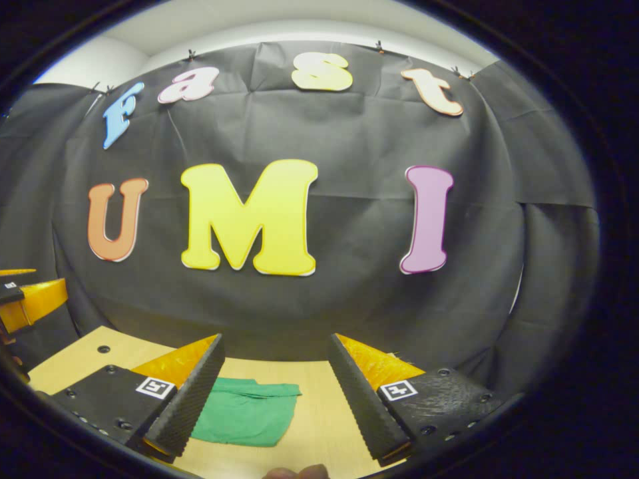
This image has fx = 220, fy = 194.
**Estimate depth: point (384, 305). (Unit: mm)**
539 mm

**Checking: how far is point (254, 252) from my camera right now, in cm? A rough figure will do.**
49 cm

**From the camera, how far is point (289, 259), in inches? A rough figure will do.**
19 in

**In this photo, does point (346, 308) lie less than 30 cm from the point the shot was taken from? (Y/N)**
N

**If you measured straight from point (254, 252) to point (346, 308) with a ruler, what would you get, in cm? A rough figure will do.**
28 cm

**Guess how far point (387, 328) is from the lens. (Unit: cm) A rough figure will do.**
57 cm

